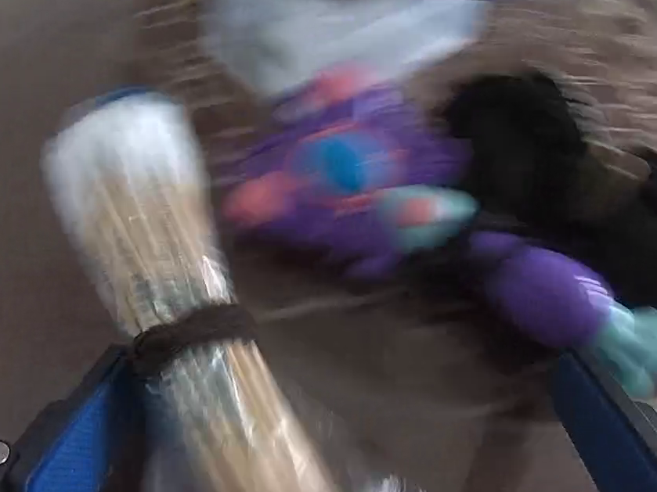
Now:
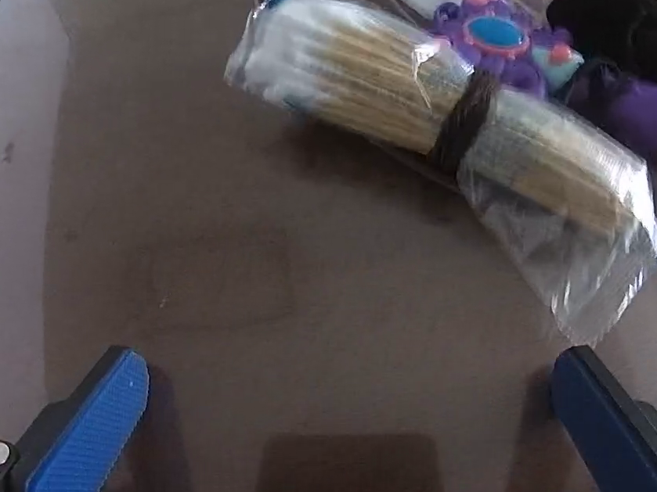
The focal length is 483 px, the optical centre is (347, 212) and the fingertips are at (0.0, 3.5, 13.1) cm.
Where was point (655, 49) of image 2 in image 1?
[563, 173]
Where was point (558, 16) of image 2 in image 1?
[451, 116]
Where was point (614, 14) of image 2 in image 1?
[518, 126]
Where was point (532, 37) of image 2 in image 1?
[395, 167]
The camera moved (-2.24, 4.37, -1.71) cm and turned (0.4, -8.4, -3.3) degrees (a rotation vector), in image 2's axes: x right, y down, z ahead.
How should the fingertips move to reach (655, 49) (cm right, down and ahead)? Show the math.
Same point in image 1: (563, 173)
Lens distortion: too large to triangulate
Depth by eye: about 13.8 cm
Right of the camera: about 10.9 cm
Down from the camera: about -5.8 cm
From the fingertips = (right, down, depth) - fingertips = (10.9, -5.8, 13.8) - (0.0, 3.5, 13.1) = (10.9, -9.3, 0.7) cm
Between the fingers? no
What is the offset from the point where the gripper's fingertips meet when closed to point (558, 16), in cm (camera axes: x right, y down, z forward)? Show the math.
Same point in image 1: (451, 116)
Lens distortion: too large to triangulate
Depth by eye: about 15.3 cm
Right of the camera: about 7.7 cm
Down from the camera: about -7.2 cm
From the fingertips = (right, down, depth) - fingertips = (7.7, -7.2, 15.3) - (0.0, 3.5, 13.1) = (7.7, -10.7, 2.2) cm
Between the fingers? no
